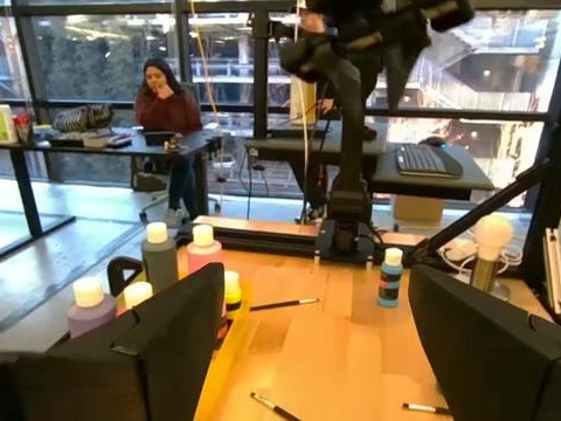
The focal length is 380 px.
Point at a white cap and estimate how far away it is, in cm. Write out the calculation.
Position in the image: (88, 288)
Endpoints: (85, 277), (90, 307)
Size in the image = √((90 − 85)² + (307 − 277)²) = 30 px
Real size ≈ 3.2 cm
Depth = focal length × real size / size in the image = 380 × 3.2 / 30 = 40.5 cm
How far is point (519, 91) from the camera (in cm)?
313.2
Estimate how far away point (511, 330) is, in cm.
6.7
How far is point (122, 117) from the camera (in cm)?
360.5
